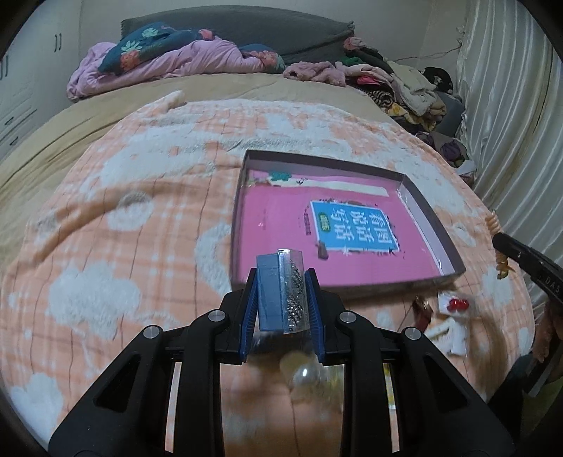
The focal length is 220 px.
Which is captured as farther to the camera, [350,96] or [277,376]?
[350,96]

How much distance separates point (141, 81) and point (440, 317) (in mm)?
1592

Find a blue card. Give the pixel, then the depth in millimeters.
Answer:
(281, 292), 100 millimeters

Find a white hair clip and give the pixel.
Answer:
(457, 339)

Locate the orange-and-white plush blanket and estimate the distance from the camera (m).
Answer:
(123, 246), 0.210 m

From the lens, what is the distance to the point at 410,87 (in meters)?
1.226

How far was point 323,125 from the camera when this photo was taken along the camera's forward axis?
1.853 feet

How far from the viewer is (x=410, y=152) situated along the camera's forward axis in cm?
56.8

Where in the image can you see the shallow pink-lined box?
(242, 217)

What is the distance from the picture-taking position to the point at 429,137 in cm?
129.0

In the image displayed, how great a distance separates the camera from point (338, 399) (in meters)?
0.142

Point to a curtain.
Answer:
(510, 123)

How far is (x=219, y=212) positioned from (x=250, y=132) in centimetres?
26.2

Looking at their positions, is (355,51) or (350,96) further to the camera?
(355,51)

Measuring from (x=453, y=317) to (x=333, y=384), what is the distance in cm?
19.3

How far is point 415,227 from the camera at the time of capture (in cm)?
31.7

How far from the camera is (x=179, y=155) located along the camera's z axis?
0.342 meters

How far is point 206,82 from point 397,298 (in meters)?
1.122

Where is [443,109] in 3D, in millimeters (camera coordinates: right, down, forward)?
(1367, -962, 1244)

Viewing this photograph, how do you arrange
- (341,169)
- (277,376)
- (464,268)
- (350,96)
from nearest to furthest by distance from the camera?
(277,376), (464,268), (341,169), (350,96)

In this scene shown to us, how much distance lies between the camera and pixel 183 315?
17.3 cm

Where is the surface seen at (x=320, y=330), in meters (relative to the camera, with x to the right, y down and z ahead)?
(0.014, 0.037, 0.069)
